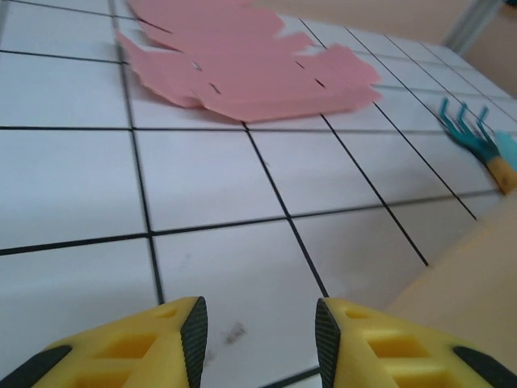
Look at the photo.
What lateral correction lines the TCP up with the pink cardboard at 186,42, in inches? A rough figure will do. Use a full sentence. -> The lateral move that lines the hand up with the pink cardboard at 186,42 is 3 inches left.
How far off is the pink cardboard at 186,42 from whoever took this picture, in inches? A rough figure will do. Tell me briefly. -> The pink cardboard at 186,42 sits 14 inches from the camera.
